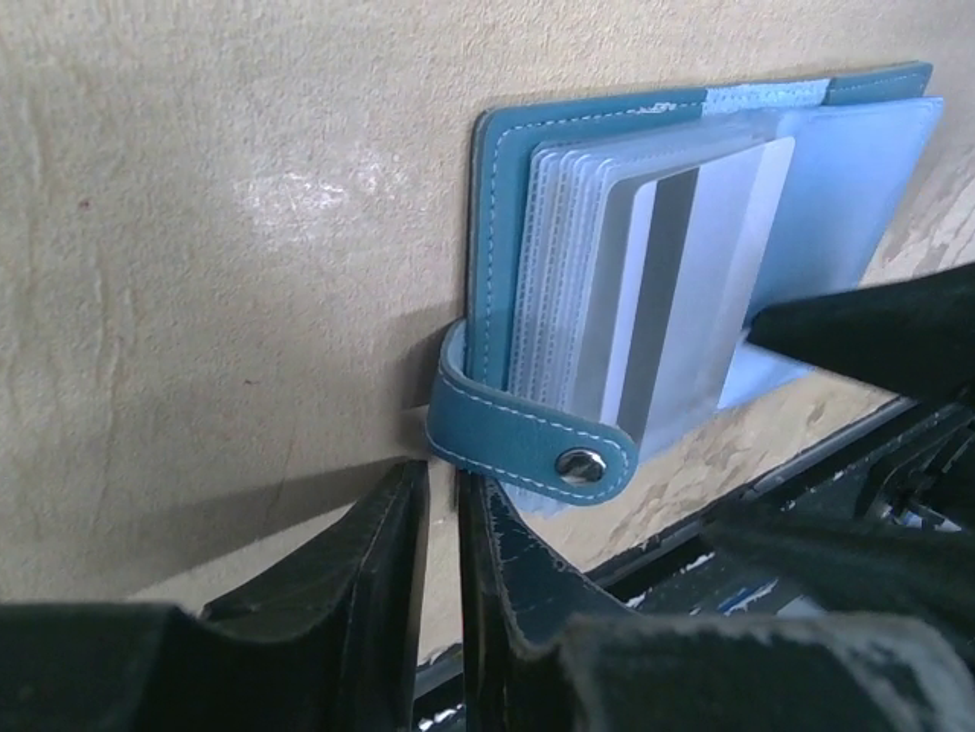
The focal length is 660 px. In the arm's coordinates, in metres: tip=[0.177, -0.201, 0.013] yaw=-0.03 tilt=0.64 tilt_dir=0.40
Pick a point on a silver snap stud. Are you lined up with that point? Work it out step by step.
Silver snap stud: pixel (582, 465)
Where the gripper would land if lowered straight down: (425, 457)
Offset right in the picture ≈ 0.017 m
Offset up in the picture ≈ 0.016 m
Picture right, in the arm's axes = (cos(yaw), sin(yaw)) = (cos(-0.03), sin(-0.03)) = (1.000, -0.030)
Picture up, in the arm's axes = (-sin(yaw), cos(yaw)) = (0.030, 1.000)
Move = offset right × picture right + offset up × picture up = 0.017 × (1.000, -0.030) + 0.016 × (0.030, 1.000) = (0.017, 0.015) m
Goal = tip + move = (0.177, -0.201) + (0.017, 0.015) = (0.194, -0.186) m
Distance to move = √(0.017² + 0.015²) = 0.023 m
Lined up (within 0.02 m)? 0.023 ≥ 0.02, so no
